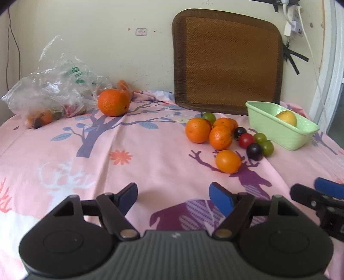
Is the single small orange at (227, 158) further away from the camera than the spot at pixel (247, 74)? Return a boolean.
False

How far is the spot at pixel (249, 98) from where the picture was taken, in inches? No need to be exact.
19 inches

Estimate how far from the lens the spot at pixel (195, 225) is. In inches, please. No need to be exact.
5 inches

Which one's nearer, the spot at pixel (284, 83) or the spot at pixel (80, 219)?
The spot at pixel (80, 219)

